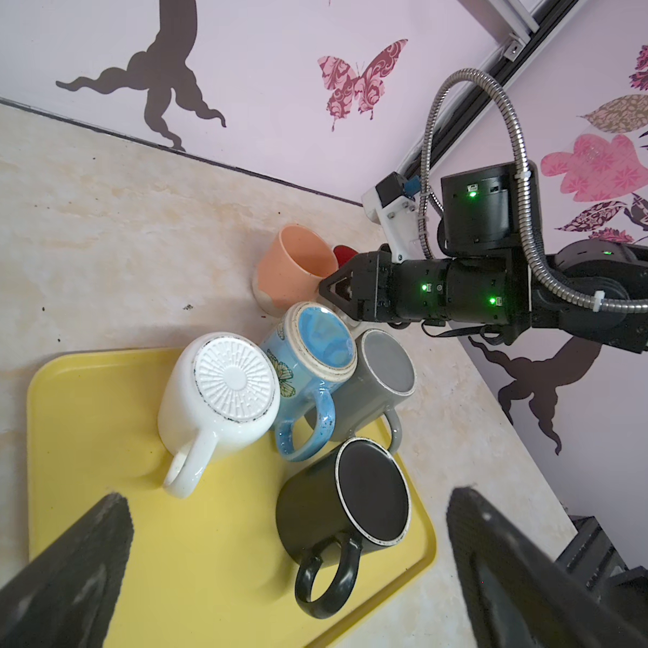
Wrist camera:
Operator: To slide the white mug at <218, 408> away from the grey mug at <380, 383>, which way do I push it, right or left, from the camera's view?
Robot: Left
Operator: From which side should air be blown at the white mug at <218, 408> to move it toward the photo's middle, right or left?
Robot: Left
